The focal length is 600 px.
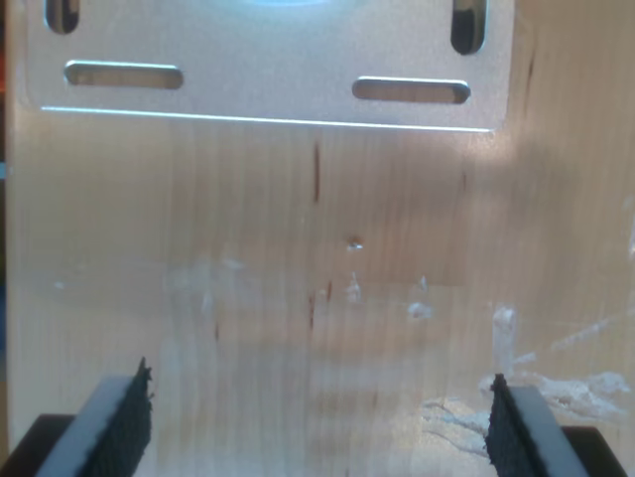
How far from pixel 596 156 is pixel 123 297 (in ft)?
0.461

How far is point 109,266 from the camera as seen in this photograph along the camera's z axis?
6.87 inches

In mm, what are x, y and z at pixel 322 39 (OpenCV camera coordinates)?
(-1, -52, 160)

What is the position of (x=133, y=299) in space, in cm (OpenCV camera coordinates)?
(-5.5, 1.8, 17.6)

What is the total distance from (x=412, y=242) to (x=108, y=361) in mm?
95

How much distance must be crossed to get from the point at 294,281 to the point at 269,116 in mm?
47

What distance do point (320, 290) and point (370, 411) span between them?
0.131 ft

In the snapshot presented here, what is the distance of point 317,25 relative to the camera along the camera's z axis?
0.159 m

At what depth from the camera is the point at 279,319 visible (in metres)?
0.177

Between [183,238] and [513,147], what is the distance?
97mm

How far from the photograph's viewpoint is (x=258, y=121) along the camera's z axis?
168mm

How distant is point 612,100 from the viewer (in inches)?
6.66

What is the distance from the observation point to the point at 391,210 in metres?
0.173

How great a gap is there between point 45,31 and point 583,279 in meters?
0.164

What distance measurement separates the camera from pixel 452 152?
170 millimetres

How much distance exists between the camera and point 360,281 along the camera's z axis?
176mm

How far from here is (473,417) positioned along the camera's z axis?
0.596 ft

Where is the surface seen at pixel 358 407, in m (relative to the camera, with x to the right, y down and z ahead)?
(0.010, 0.051, 0.181)
